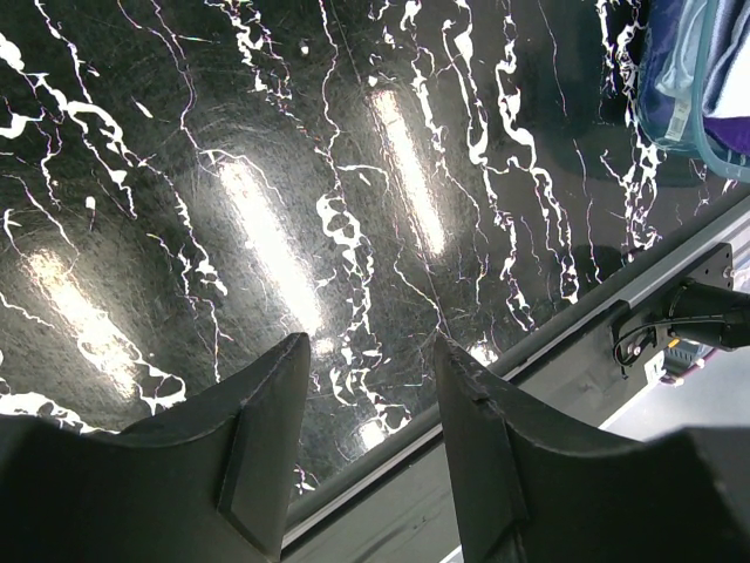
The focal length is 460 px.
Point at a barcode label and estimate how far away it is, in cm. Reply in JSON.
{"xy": [677, 122], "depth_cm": 38.3}
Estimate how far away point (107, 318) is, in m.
0.268
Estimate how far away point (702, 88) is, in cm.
35.6
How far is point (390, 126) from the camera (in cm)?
31.9
